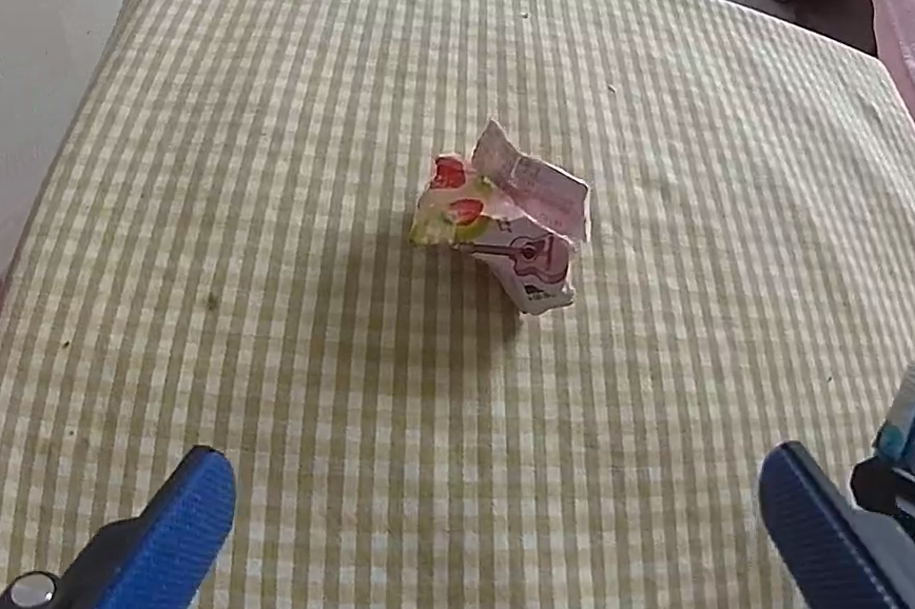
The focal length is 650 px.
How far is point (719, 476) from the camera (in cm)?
23.9
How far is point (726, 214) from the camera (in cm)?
31.5
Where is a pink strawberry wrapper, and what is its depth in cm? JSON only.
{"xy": [501, 208], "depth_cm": 23.3}
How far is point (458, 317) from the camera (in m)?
0.247
